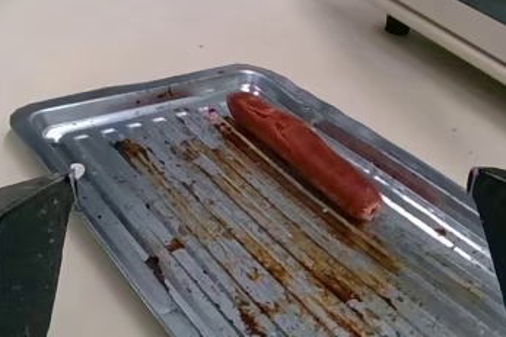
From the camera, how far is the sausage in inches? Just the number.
10.0
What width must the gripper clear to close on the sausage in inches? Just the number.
0.8
